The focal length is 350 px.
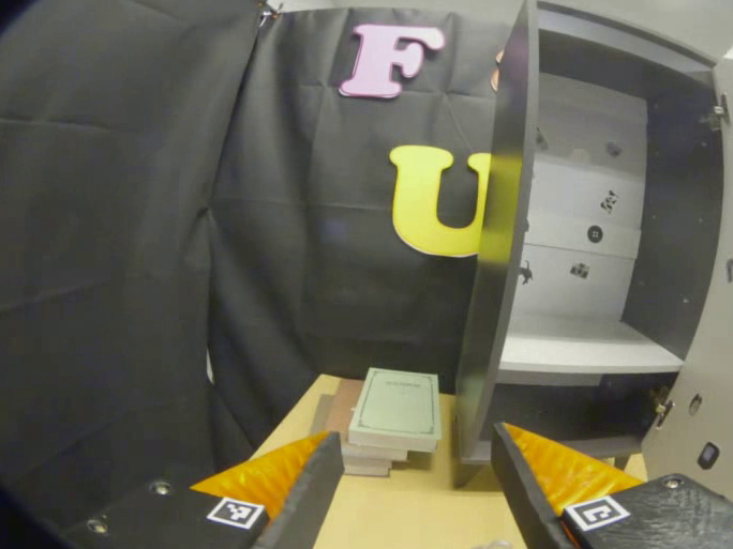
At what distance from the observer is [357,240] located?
87.1cm

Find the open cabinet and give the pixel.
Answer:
[580, 228]

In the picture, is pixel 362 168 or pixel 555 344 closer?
pixel 555 344

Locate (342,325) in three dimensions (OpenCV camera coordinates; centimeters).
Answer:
(-6.7, 15.6, 90.5)

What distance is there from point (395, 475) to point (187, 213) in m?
0.842

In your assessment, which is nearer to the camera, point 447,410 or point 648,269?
point 648,269

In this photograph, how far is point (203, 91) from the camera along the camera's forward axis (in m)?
0.749

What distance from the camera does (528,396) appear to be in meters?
0.630

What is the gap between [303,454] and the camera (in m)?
0.124

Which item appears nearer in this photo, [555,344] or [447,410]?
[555,344]

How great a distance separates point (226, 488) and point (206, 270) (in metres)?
0.884

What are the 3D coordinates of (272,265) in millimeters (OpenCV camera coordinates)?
(-255, -25, 903)

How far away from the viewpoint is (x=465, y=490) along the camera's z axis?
510 millimetres

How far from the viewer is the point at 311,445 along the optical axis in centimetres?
13.3

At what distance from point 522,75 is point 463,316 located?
25.94 inches

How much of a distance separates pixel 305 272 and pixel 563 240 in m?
0.642

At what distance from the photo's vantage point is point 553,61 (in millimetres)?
473

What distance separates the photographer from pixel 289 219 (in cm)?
89.0
